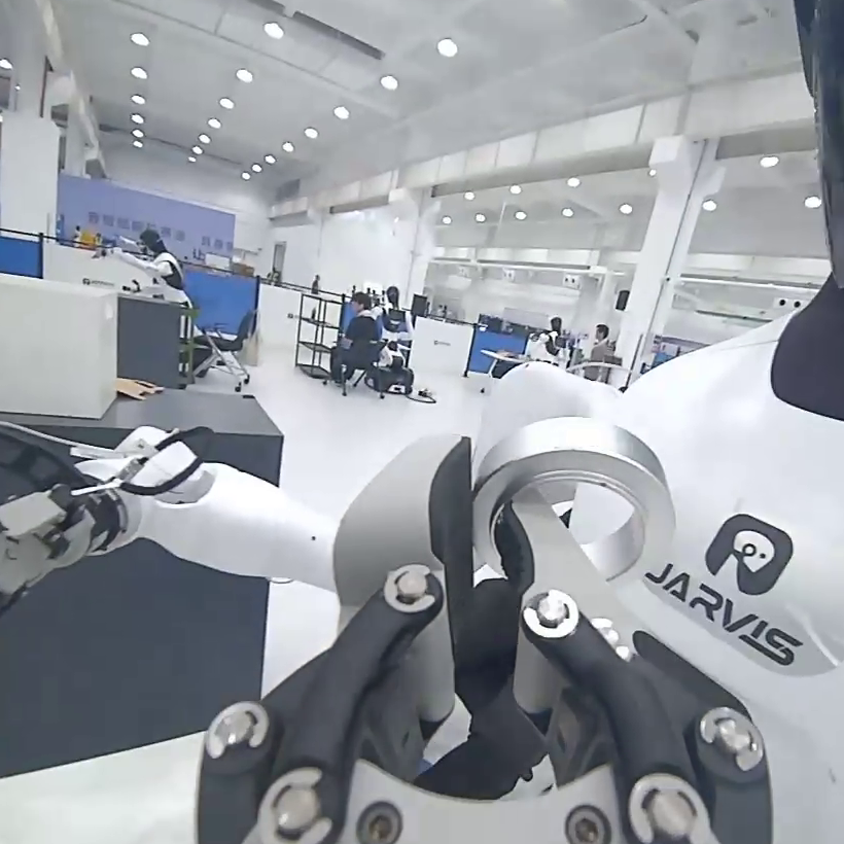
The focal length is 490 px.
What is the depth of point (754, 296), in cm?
558.6
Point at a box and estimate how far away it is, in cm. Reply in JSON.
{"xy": [31, 344], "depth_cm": 83.1}
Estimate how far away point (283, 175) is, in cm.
702.1
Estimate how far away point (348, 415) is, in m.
4.702
